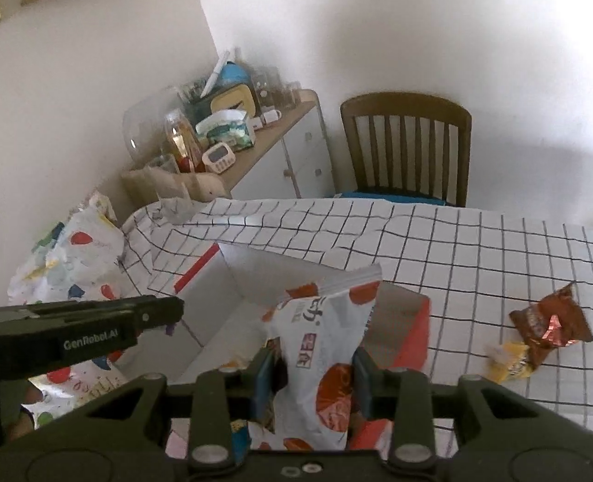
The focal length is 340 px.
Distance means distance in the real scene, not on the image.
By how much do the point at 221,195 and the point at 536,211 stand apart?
108.0 centimetres

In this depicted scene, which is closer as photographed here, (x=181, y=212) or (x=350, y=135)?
(x=181, y=212)

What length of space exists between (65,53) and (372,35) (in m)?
0.869

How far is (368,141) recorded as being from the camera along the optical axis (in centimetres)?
114.0

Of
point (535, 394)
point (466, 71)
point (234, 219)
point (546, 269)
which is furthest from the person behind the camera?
point (466, 71)

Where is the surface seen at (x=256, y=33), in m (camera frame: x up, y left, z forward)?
(0.727, 0.144, 1.034)

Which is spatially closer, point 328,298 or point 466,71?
point 328,298

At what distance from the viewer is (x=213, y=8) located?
100.6cm

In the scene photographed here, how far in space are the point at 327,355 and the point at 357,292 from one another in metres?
0.026

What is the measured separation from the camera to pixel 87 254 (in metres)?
0.547

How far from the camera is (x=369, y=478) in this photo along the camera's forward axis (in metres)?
0.047

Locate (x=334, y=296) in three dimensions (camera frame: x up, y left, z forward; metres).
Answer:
(-0.021, -0.014, 0.127)

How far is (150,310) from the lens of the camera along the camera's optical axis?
18.5 cm

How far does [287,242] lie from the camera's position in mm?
562

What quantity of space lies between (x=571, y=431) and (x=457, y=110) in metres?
0.986

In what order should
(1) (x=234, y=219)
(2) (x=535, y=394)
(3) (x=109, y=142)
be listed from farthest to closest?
(3) (x=109, y=142) > (1) (x=234, y=219) > (2) (x=535, y=394)

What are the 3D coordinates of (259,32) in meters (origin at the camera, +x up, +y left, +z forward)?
(0.727, 0.136, 1.029)

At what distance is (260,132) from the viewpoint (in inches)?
37.73

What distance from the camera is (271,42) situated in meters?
1.042

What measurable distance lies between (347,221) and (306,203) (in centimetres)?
10.3

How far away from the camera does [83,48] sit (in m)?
0.660

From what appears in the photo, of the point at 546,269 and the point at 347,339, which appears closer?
the point at 347,339

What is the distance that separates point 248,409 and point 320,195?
3.635 feet
